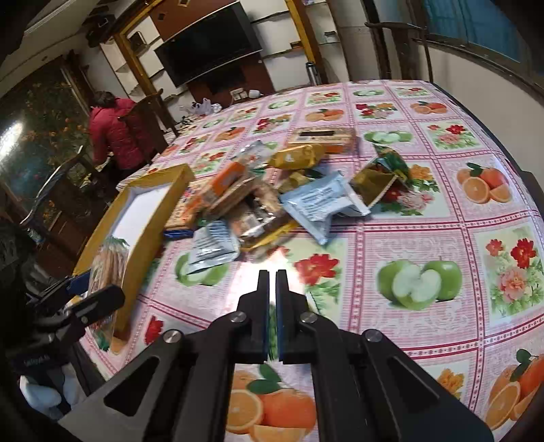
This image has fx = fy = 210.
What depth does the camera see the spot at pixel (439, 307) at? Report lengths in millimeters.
120mm
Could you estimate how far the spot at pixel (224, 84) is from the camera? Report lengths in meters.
2.086m
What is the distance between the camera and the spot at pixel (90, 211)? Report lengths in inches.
23.7in
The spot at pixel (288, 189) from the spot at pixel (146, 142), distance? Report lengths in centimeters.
138.2cm
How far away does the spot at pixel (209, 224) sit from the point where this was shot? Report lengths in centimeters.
24.2cm
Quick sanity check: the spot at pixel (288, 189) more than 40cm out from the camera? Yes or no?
No
